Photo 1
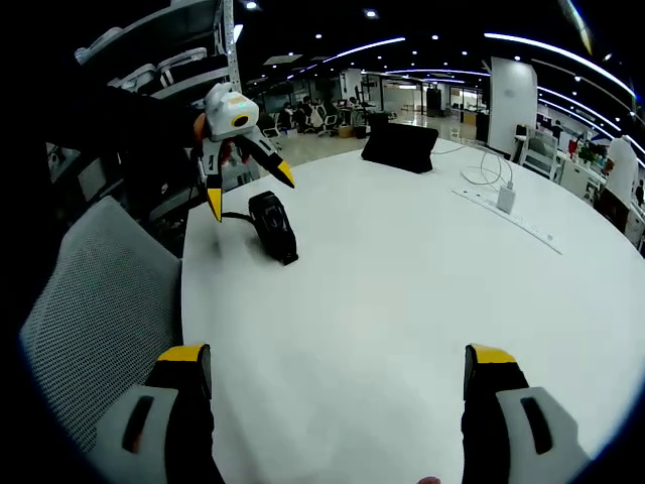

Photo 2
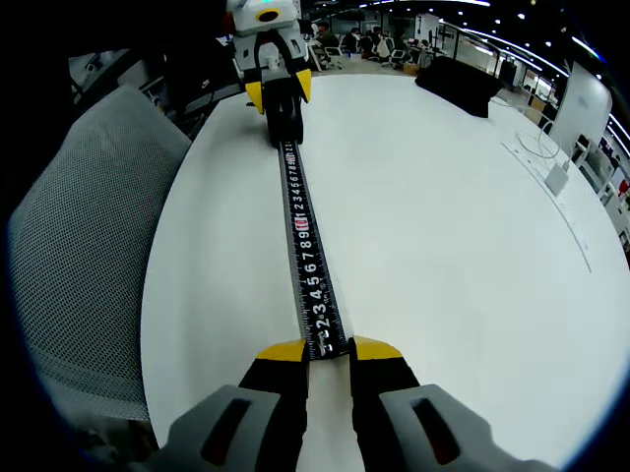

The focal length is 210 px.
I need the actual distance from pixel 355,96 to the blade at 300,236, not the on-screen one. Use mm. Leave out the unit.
361
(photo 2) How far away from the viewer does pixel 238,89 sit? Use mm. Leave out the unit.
764
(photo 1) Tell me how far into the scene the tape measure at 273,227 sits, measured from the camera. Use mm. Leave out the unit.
284
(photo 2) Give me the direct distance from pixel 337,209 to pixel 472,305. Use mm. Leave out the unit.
141
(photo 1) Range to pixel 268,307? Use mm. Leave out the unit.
248
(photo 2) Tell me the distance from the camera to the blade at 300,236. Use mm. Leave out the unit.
161
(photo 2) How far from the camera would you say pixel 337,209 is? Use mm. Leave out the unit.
185
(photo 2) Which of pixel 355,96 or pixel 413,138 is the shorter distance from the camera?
pixel 413,138
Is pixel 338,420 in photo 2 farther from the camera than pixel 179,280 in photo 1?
no
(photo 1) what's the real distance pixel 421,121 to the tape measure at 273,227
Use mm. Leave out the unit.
5882
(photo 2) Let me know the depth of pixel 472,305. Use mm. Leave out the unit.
127
